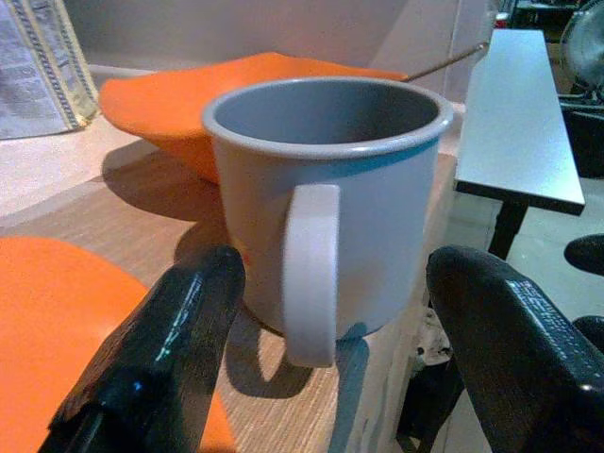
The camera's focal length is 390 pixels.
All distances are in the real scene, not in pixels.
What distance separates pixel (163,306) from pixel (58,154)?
32.1 centimeters
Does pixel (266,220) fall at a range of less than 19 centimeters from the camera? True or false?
true
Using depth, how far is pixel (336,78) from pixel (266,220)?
8.2 centimeters
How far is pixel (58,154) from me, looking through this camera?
32.1 centimeters
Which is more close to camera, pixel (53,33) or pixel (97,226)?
pixel (97,226)
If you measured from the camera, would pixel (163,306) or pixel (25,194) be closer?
pixel (163,306)
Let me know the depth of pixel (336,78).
16.9 centimeters
